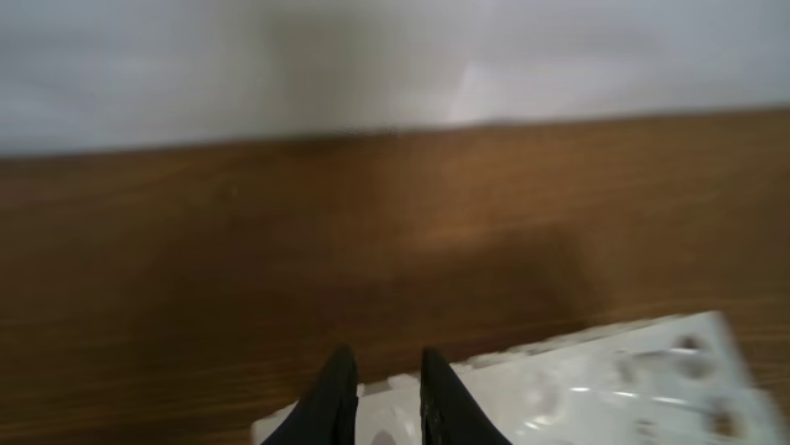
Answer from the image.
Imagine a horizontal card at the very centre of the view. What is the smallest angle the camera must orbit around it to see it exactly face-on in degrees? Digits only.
20

